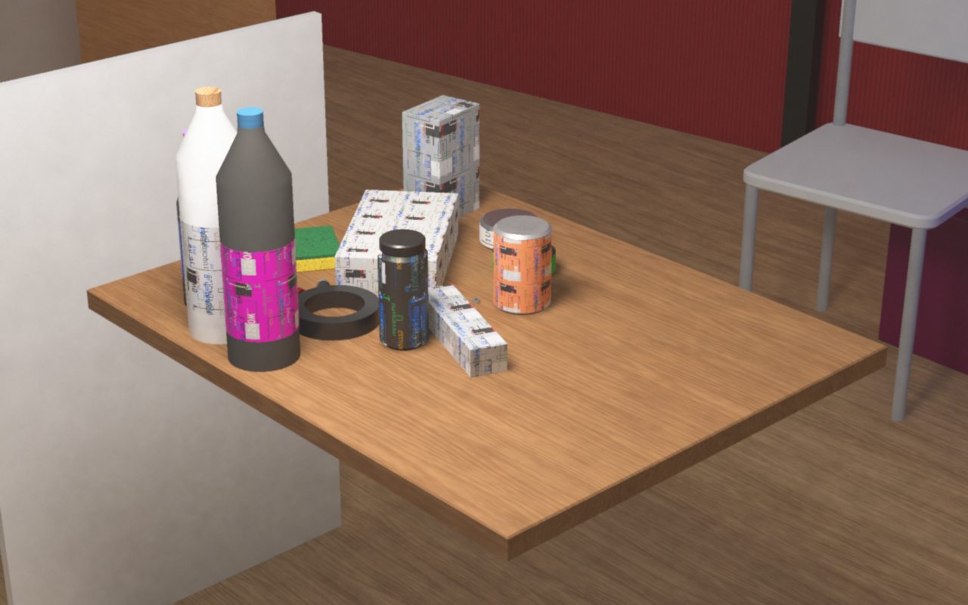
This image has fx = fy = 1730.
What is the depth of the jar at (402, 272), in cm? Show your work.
True span ~ 14.8 cm
Edge pixels: (401, 229), (404, 350)
Apparent span = sqrt((404 - 401)**2 + (350 - 229)**2) = 121 px
Distance from the camera = focal length * true span / apparent span = 1730 * 14.8 / 121 = 211.6 cm
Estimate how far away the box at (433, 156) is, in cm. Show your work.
True span ~ 11.2 cm
Edge pixels: (403, 156), (479, 156)
Apparent span = 479 - 403 = 76 px
Distance from the camera = focal length * true span / apparent span = 1730 * 11.2 / 76 = 254.9 cm
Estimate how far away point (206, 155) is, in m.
2.025
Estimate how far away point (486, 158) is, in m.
5.011
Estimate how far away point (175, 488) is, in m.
2.918
